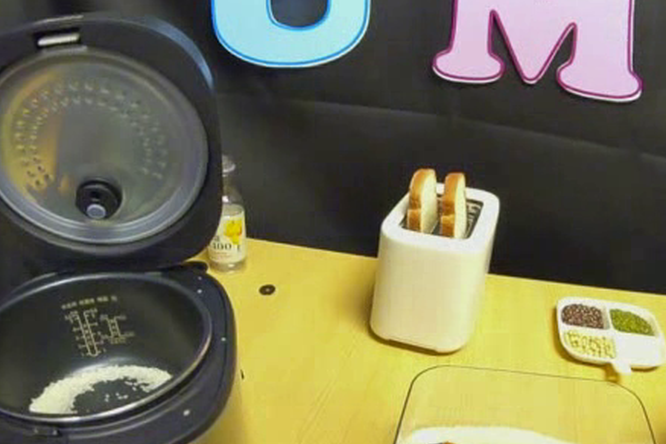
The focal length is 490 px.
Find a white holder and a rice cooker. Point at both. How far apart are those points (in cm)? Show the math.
White holder: at (432, 266), depth ≈ 52.7 cm
Rice cooker: at (95, 373), depth ≈ 44.0 cm
Gap across the image ≈ 37.4 cm
Depth gap = 52.7 − 44.0 = 8.7 cm
Straight-line distance = √(gap across the image² + depth gap²) = √(37.4² + 8.7²) = 38.4 cm
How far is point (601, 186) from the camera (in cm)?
72.6
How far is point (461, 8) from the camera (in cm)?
68.6
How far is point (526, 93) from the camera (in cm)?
71.0
